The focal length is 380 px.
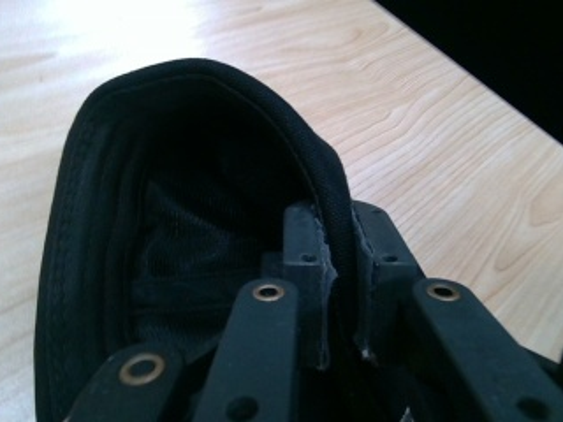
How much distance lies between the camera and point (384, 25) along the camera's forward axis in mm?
375

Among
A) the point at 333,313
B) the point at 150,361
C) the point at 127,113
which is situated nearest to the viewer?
the point at 150,361

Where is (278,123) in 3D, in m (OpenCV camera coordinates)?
(-0.001, -0.024, 0.106)

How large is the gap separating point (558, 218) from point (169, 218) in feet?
0.878

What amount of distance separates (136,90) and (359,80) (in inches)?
8.41

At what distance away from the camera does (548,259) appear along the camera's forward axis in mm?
242

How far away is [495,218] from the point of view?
25.3cm

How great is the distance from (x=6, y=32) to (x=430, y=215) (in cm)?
29.4

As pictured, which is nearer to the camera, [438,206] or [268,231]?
[268,231]

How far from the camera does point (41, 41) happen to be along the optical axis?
0.249 meters

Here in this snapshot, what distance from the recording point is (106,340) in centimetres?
14.4

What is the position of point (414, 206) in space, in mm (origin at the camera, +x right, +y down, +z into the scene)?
(85, -3, 242)

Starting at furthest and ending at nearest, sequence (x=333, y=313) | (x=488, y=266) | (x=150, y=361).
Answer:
(x=488, y=266), (x=333, y=313), (x=150, y=361)

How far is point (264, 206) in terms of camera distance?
0.564ft

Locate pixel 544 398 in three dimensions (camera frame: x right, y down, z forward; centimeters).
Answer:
(3.3, 2.4, 4.7)

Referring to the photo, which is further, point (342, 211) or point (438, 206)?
point (438, 206)

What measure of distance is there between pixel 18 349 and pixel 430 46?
1.302 feet

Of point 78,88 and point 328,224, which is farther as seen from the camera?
point 78,88

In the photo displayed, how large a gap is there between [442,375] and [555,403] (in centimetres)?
1.5

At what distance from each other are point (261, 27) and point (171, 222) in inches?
8.47

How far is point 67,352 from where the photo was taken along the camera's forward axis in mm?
128

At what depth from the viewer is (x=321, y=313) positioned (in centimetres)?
8.1

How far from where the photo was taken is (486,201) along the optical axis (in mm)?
261
